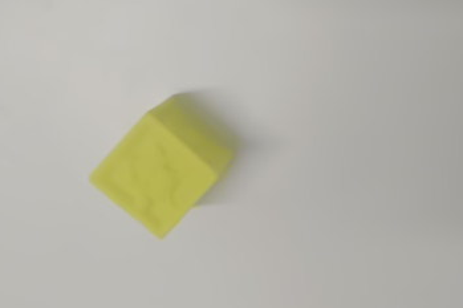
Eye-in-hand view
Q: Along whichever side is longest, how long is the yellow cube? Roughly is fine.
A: 0.08 m
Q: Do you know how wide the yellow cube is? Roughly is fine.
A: 0.06 m
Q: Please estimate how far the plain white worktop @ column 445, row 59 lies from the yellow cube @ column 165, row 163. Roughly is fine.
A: 0.18 m
